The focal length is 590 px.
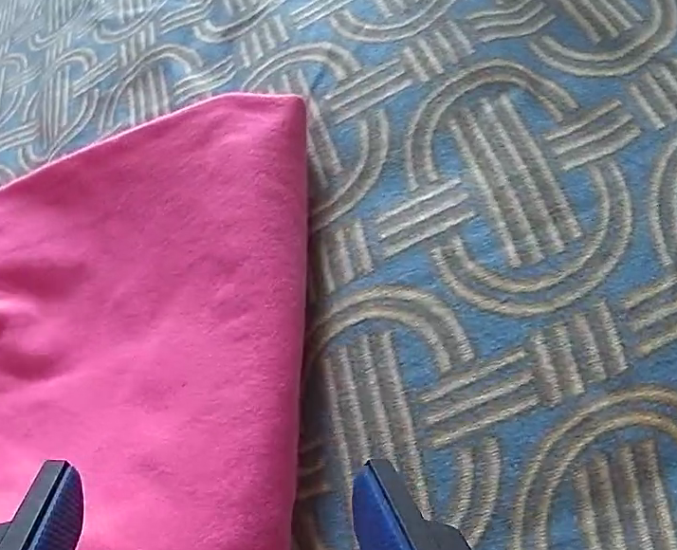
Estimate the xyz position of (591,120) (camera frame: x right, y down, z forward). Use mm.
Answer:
(86, -51, 179)

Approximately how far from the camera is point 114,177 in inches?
8.43

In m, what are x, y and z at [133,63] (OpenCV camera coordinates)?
(-0.106, -0.117, 0.290)

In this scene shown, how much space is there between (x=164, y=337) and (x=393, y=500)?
10.5cm

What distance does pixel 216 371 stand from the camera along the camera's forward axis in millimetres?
167

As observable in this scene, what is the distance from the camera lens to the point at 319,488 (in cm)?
16.7

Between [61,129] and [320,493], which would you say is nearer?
[320,493]

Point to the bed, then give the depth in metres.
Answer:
(2, 43), 0.385 metres

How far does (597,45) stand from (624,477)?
14.4 cm

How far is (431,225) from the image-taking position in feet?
0.614

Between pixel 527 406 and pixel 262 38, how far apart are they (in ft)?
0.640

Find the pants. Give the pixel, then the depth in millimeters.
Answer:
(119,339), 188 millimeters

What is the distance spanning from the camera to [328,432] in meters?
0.173

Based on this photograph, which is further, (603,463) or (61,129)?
(61,129)

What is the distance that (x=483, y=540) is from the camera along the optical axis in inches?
5.69

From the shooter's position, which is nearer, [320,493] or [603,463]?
[603,463]

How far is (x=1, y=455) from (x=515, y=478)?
0.177 metres

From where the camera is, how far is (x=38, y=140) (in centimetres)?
30.0

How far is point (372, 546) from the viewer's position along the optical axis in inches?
4.05
